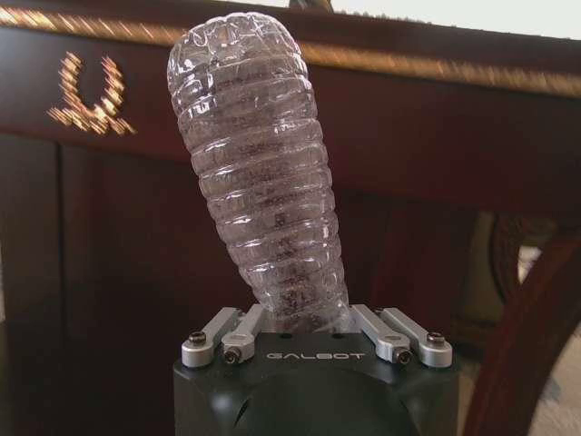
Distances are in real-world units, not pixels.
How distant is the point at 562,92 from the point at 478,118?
69mm

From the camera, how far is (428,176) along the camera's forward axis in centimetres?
34.6

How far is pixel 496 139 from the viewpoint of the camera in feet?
1.08

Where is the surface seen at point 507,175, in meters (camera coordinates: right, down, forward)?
(0.210, -0.043, 0.337)

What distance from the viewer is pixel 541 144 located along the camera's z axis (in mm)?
324

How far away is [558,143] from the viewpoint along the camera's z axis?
32.0cm

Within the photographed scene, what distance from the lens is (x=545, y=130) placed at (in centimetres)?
32.1

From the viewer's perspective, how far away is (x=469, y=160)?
0.34 metres

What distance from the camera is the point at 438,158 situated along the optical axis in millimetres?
341

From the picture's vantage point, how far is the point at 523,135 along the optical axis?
0.33m

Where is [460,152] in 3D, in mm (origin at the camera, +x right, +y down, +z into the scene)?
(166, -65, 338)

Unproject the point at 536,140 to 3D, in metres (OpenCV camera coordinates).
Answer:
(0.230, -0.074, 0.324)

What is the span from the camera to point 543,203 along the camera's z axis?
0.33 meters
